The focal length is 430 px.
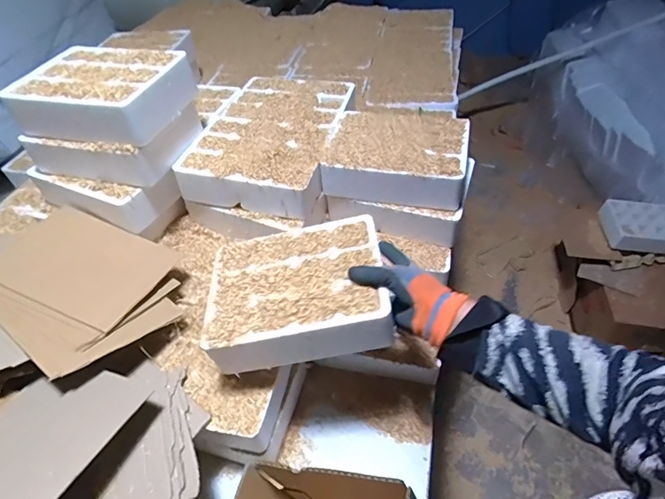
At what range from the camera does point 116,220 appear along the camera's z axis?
72.7cm

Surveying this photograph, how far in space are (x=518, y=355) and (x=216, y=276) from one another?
1.334ft

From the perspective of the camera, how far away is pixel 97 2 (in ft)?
6.54

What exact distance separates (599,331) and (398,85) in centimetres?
123.2

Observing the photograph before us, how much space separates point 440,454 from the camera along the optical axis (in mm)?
1391

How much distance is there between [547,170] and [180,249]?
2047 mm

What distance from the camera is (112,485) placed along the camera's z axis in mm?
509

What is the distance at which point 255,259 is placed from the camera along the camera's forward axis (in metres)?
0.62

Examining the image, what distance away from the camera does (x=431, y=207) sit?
2.379 feet

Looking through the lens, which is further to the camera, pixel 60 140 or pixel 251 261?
pixel 60 140

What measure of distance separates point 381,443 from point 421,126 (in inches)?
21.65

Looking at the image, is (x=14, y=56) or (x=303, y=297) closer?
(x=303, y=297)

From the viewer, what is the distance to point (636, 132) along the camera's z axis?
1868 millimetres

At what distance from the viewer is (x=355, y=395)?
29.40 inches

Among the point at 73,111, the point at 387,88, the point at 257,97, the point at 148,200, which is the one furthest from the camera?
the point at 387,88

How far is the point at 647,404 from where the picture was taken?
31.0cm

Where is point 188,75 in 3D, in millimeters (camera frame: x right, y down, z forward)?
(-242, -292, 715)

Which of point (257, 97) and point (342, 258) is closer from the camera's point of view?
point (342, 258)

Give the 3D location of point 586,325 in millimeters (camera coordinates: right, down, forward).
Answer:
(978, 292, 1636)

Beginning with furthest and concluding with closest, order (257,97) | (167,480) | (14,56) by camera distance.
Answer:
(14,56) > (257,97) > (167,480)

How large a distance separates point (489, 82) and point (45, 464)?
2.82 m

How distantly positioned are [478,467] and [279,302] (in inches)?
45.08

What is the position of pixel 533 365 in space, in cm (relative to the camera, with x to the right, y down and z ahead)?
(20.3, 11.7, 43.0)
